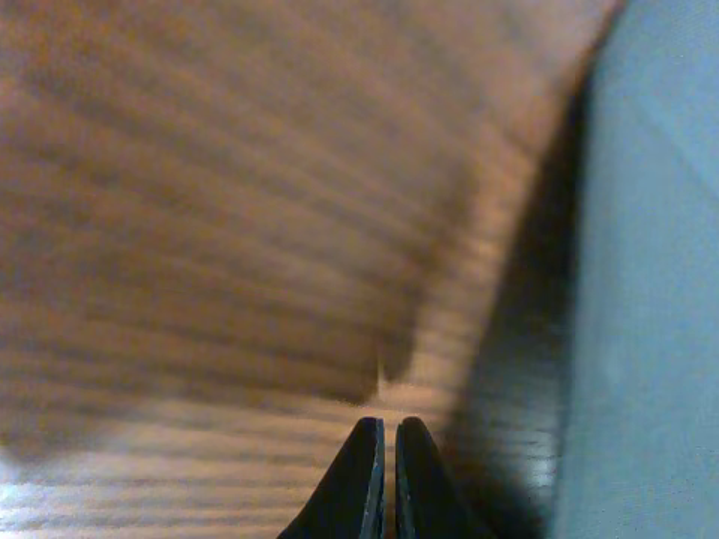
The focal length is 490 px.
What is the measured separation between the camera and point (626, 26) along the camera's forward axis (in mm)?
97

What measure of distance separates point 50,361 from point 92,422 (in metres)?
0.01

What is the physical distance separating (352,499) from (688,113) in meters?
0.12

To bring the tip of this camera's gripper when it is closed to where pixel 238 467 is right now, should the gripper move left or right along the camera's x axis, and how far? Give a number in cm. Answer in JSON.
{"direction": "left", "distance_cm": 2.8}

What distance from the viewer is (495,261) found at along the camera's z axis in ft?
0.36

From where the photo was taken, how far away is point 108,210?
0.217 feet

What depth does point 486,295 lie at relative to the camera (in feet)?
0.37

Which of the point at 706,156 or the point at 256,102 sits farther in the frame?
the point at 706,156

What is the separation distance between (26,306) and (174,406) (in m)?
0.03

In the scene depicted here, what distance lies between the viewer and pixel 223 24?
64 millimetres

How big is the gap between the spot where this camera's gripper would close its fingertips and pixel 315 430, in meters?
0.02

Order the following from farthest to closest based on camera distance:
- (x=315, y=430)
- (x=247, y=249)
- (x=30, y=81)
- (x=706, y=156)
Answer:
(x=706, y=156), (x=315, y=430), (x=247, y=249), (x=30, y=81)

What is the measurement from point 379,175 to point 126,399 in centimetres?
5.5

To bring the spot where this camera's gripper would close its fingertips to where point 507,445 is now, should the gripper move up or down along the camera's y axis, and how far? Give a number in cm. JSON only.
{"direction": "down", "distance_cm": 2.0}

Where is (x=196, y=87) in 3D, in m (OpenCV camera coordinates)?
(-0.021, -0.024, 0.065)

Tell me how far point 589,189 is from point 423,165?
0.154ft

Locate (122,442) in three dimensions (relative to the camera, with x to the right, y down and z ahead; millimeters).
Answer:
(-39, 28, 81)

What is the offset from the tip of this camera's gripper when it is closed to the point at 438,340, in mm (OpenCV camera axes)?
(13, -18, 15)

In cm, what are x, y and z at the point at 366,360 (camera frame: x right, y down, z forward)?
(0.2, 1.9, 10.1)

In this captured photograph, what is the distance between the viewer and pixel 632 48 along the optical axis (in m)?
0.10

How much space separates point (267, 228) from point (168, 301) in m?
0.02

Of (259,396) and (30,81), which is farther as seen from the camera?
(259,396)

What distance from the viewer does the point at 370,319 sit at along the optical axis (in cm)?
9.7

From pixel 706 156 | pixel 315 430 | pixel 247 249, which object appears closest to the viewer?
pixel 247 249

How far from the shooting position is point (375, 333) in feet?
0.33

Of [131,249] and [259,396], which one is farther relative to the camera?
[259,396]

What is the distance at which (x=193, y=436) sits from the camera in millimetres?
88
